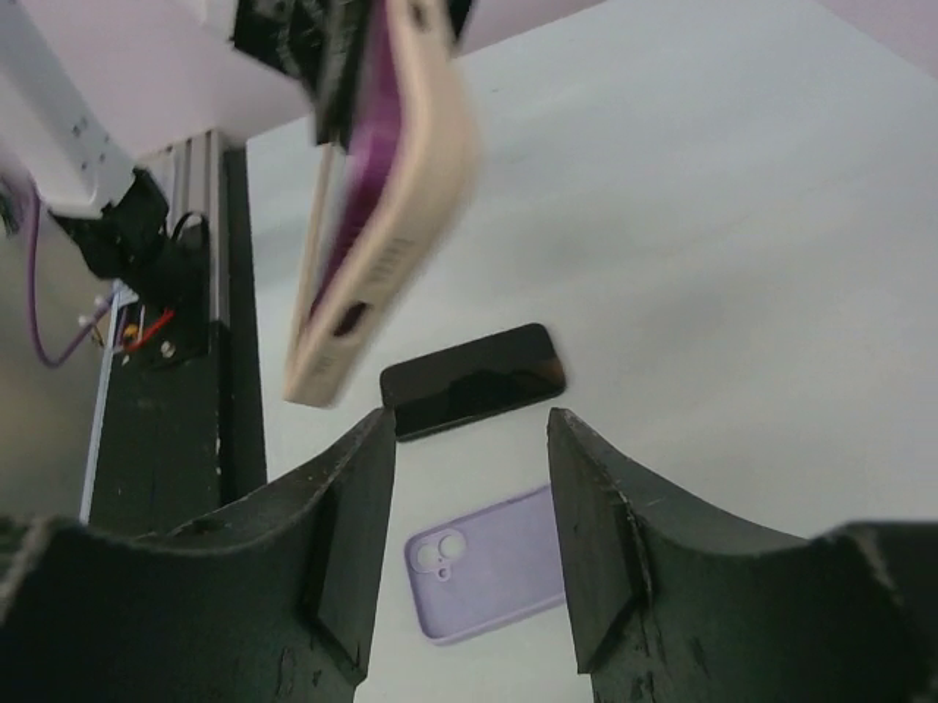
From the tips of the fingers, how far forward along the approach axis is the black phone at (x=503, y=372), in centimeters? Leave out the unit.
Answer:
20.0
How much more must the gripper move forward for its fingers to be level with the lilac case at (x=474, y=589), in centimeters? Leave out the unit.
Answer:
3.7
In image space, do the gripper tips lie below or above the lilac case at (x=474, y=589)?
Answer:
above
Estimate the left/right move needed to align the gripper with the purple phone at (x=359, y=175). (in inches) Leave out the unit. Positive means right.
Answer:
-0.7
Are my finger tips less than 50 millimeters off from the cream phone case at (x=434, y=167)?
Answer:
no
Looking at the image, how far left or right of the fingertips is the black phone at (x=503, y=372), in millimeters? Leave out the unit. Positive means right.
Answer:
24
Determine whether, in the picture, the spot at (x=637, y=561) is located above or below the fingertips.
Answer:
below
